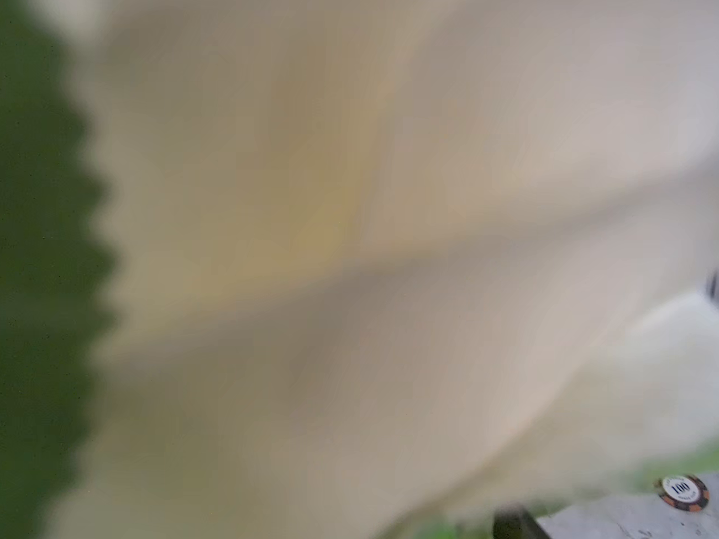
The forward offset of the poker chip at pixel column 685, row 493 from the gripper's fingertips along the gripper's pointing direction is 17 cm.
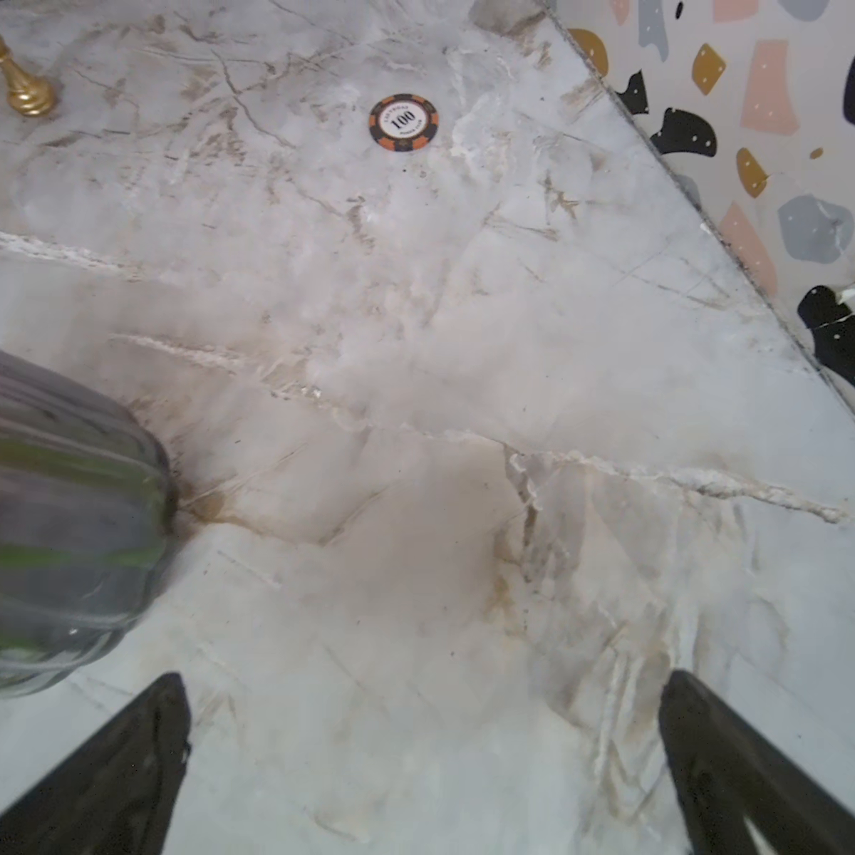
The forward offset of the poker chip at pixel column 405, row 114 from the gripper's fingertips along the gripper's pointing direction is 26 cm.
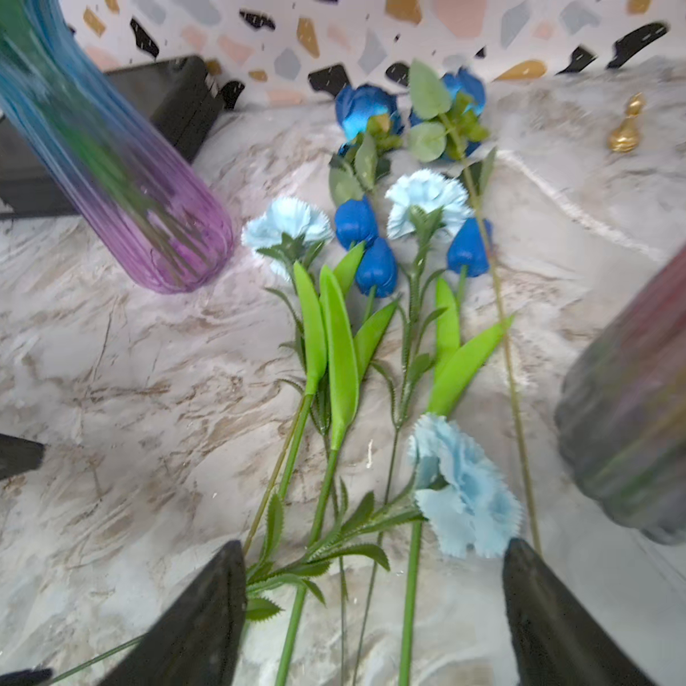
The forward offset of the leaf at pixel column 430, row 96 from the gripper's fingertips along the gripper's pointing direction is 32 cm.
